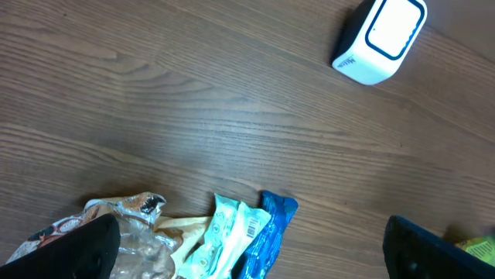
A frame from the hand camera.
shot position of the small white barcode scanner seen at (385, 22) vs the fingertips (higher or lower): higher
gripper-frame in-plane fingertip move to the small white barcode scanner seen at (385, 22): right 20 centimeters, up 7 centimeters
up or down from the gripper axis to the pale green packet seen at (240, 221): down
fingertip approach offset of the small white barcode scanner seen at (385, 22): 33 centimeters
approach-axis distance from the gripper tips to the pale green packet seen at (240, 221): 18 centimeters
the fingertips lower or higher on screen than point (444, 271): higher
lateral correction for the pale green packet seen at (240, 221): left
